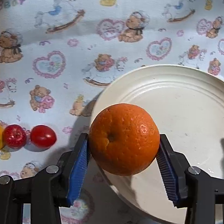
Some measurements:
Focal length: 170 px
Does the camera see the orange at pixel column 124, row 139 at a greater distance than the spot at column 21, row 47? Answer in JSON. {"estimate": false}
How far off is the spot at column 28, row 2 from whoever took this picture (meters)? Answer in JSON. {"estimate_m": 0.110}
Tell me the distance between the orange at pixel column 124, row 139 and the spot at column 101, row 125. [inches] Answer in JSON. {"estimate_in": 0.7}
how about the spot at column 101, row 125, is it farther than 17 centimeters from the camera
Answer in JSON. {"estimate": false}
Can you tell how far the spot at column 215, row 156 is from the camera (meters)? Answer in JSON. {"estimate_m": 0.146}
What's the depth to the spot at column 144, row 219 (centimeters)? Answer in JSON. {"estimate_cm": 11.7}
